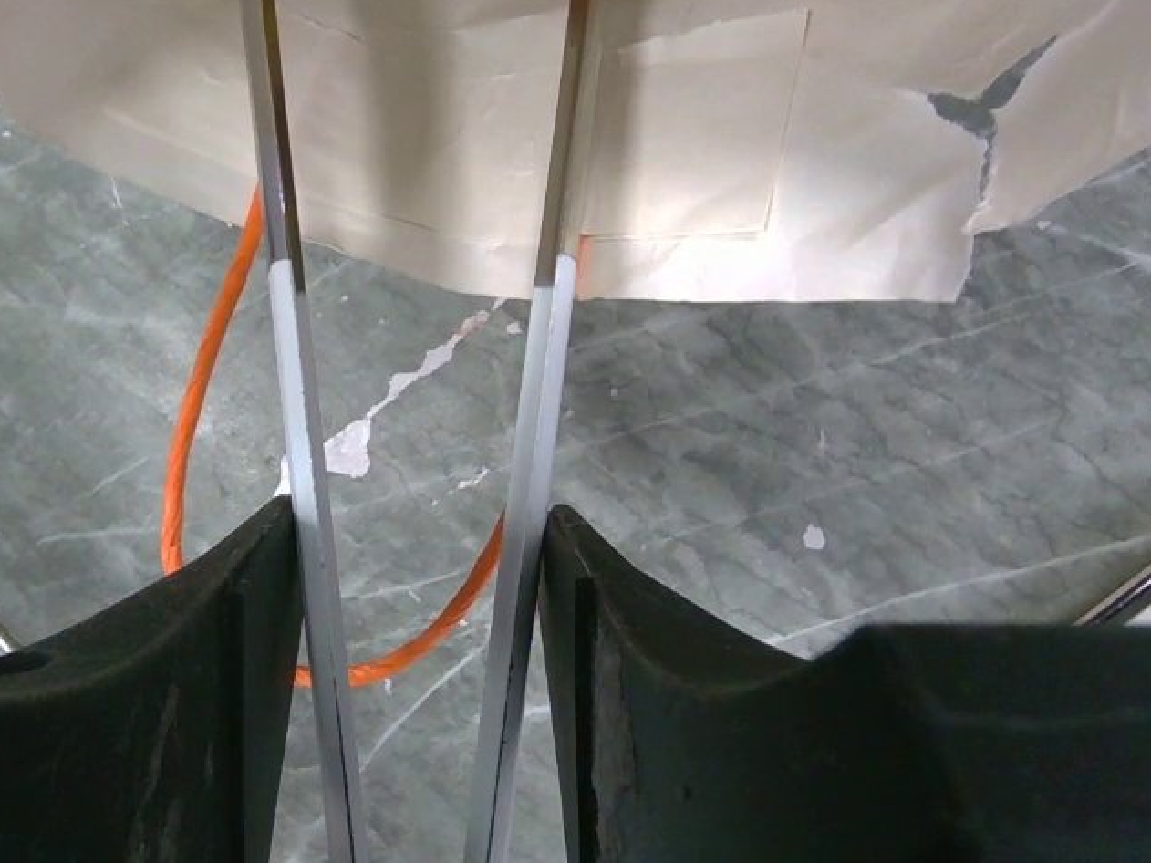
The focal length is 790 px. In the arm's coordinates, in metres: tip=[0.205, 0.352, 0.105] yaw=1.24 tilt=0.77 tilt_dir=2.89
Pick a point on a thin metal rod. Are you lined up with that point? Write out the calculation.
Thin metal rod: at (327, 697)
Going straight down, the gripper lands at: (465, 450)
Gap right in the picture ~ -0.015 m
Gap up in the picture ~ -0.027 m
Picture right, in the arm's axes = (cos(yaw), sin(yaw)) = (cos(1.24), sin(1.24)) = (0.325, 0.946)
Picture up, in the arm's axes = (-sin(yaw), cos(yaw)) = (-0.946, 0.325)
Move = gap right * picture right + gap up * picture up = -0.015 * (0.325, 0.946) + (-0.027) * (-0.946, 0.325) = (0.021, -0.023) m
New position = tip + move = (0.205, 0.352) + (0.021, -0.023) = (0.226, 0.329) m
Distance to move = sqrt(0.021**2 + (-0.023)**2) = 0.031 m
Lined up (within 0.02 m)? 0.031 >= 0.02, so no
